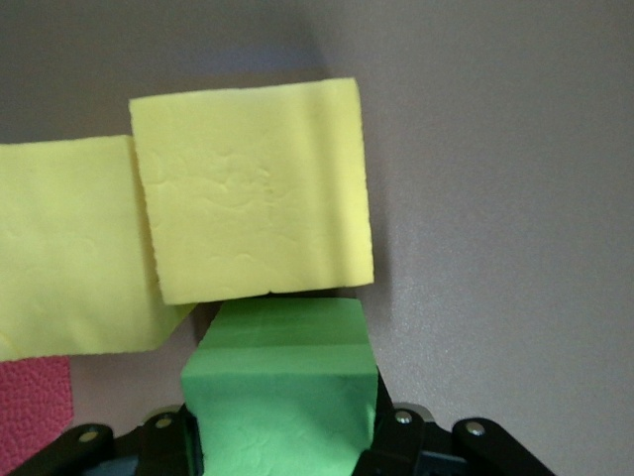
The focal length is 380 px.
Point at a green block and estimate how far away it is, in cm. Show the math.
Location: (280, 376)
Edge pixels: (183, 386), (376, 386)
Apparent size = 376 − 183 = 193 px
True size ≈ 5.5 cm
Depth = focal length × true size ÷ apparent size = 380 × 5.5 ÷ 193 = 10.8 cm
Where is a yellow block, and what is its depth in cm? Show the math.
Location: (254, 173)
Edge pixels: (147, 202), (364, 179)
Apparent size = √((364 − 147)² + (202 − 179)²) = 218 px
True size ≈ 6.2 cm
Depth = focal length × true size ÷ apparent size = 380 × 6.2 ÷ 218 = 10.8 cm
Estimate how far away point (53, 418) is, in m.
0.166
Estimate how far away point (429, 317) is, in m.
0.176
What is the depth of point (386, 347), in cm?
17.8
